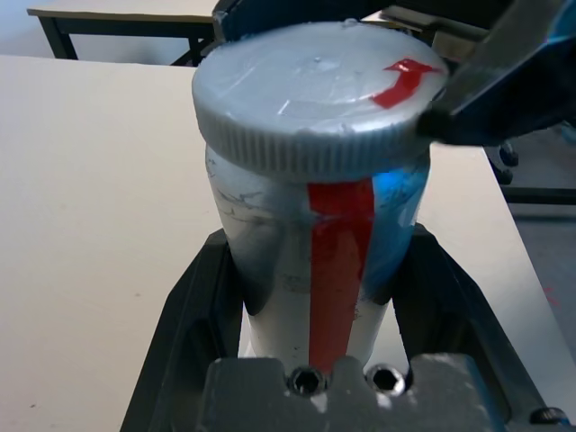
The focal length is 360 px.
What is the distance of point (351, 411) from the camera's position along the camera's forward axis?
5.6cm

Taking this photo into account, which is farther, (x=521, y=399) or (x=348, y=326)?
(x=348, y=326)

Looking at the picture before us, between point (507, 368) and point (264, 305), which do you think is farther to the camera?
point (264, 305)

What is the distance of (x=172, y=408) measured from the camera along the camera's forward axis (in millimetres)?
64

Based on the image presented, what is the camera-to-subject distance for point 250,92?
0.223ft

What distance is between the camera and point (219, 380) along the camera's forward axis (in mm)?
61

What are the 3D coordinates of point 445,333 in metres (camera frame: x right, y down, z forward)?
(0.036, 0.026, 0.080)

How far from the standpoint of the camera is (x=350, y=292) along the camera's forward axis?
0.085 m

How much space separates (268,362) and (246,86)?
52 millimetres

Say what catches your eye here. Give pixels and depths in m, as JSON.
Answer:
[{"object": "silver-grey bottle", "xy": [269, 243], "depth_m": 0.077}]

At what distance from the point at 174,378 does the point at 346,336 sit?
2.00 inches

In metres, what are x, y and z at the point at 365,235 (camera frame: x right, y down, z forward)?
(0.016, 0.004, 0.072)

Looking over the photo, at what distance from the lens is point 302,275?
0.266 ft

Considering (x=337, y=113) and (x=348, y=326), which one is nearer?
(x=337, y=113)

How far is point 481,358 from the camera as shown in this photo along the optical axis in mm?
71

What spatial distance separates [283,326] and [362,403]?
0.045 metres

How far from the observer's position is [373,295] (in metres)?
0.091
